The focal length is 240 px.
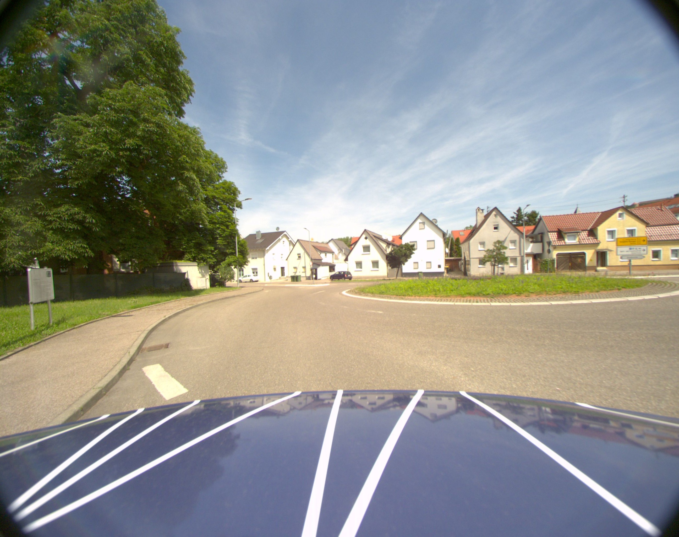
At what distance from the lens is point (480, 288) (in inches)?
406

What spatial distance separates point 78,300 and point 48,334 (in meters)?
9.41

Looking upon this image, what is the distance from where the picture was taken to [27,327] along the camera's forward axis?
696cm

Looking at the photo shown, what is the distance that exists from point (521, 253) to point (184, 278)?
36.5 meters

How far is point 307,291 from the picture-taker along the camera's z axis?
1887 centimetres

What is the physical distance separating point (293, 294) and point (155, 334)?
9.96m

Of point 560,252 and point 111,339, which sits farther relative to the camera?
point 560,252

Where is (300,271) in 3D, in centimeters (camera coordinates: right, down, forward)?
(-713, 11, 4192)

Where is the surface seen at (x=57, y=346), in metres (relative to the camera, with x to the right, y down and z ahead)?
(-6.78, 1.80, 5.71)

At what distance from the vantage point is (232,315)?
951cm

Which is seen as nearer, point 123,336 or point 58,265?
point 123,336

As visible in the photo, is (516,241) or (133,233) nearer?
(133,233)

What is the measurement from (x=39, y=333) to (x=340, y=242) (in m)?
46.3

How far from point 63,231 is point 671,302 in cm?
2299

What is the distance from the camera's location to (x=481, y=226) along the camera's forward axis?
3123 cm

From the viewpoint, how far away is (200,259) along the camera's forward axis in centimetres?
2097

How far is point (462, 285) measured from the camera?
11.6 m

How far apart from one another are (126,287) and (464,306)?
18.8m

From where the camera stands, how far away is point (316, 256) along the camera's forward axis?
42.2m

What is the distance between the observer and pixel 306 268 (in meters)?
41.5

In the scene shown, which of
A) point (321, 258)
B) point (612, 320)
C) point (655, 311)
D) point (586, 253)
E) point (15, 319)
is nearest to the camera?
point (612, 320)

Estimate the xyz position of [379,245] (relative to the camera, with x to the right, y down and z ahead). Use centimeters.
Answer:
(587, -381, 3599)

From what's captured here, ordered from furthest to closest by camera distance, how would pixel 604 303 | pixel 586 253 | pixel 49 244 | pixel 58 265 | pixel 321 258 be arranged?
pixel 321 258 → pixel 586 253 → pixel 58 265 → pixel 49 244 → pixel 604 303
